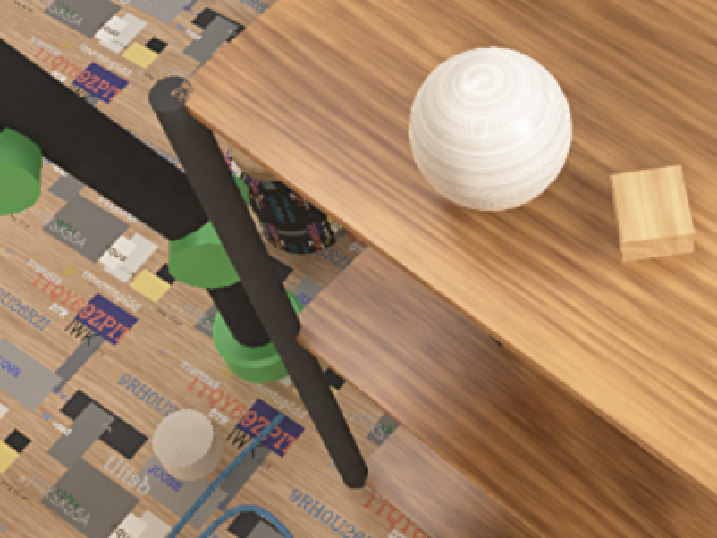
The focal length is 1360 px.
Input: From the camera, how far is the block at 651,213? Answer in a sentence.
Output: The block at 651,213 is at a depth of 54.1 cm.
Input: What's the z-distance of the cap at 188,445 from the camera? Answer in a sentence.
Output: In this image, the depth of the cap at 188,445 is roughly 104.0 cm.
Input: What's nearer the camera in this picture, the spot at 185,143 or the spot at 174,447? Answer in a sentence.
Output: Out of the spot at 185,143 and the spot at 174,447, closest to the camera is the spot at 185,143.
